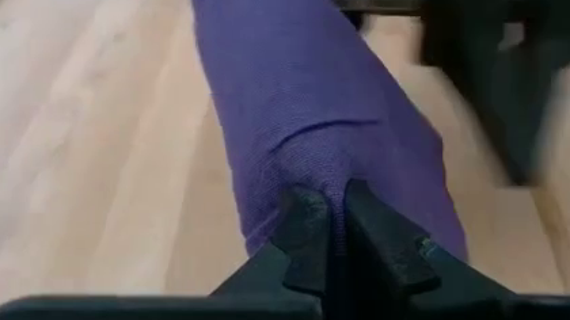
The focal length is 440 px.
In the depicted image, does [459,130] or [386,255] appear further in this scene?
[459,130]

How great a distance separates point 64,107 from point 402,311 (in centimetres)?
35.5

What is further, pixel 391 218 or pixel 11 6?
pixel 11 6

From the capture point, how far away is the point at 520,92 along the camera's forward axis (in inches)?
6.37

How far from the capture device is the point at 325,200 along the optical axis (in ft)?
0.31

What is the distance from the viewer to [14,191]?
305 millimetres

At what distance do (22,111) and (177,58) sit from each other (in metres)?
0.13

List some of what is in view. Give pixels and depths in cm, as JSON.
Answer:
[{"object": "rolled towel", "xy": [304, 103], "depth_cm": 10.5}]

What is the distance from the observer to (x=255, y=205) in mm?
103

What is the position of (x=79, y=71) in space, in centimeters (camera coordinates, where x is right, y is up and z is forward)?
(-18.0, 7.8, 38.4)

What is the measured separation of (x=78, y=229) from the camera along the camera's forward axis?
0.894 ft

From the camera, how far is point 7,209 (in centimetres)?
29.5

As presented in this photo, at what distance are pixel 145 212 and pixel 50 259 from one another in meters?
0.06

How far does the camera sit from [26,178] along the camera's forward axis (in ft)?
1.02

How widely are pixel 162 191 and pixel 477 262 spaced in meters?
0.18

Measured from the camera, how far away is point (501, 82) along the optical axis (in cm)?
16.3

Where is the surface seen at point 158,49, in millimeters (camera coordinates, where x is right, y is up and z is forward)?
(-110, 96, 380)

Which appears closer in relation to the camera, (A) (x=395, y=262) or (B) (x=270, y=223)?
(A) (x=395, y=262)
